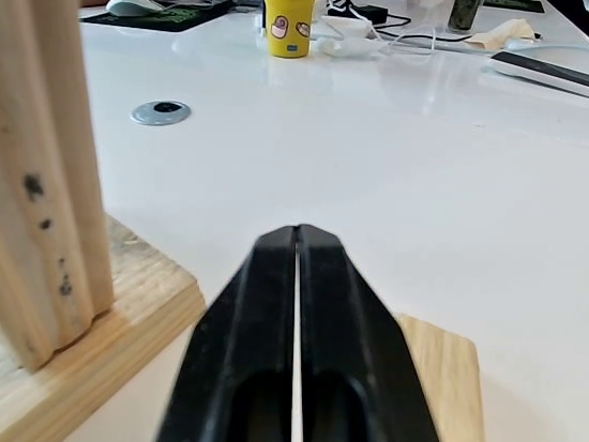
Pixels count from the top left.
(1) Could you work out the distance between the spot at pixel column 396, row 323 and the spot at pixel column 480, row 156 in centimeters?
Solution: Just about 28.8 centimetres.
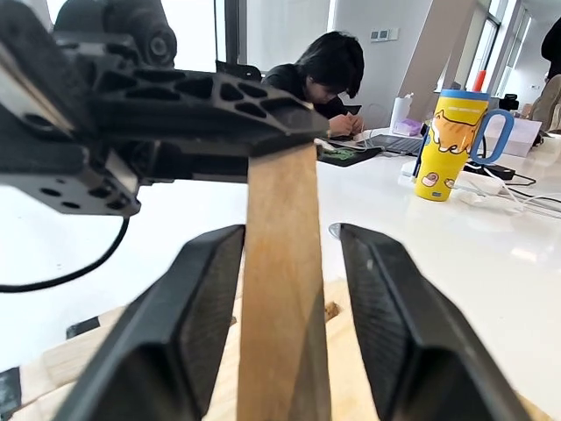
(2) Could you work out the distance between the leg @ column 280, row 289 and the spot at pixel column 514, row 366 in centimeters?
Solution: Just about 24.3 centimetres.
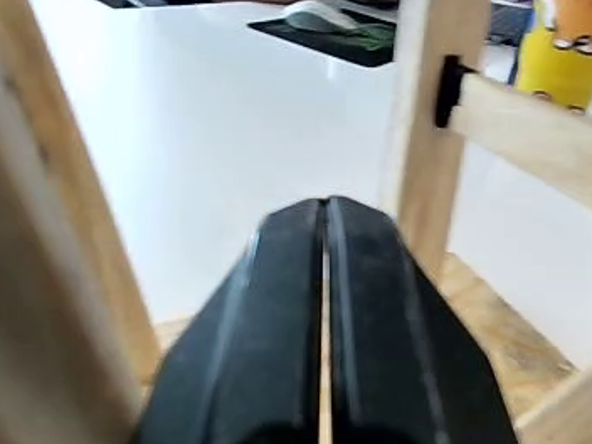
(3) Could you work out the distance between the legs @ column 438, row 21 and the spot at pixel column 582, row 44 in centimeters?
Solution: Just about 36.0 centimetres.
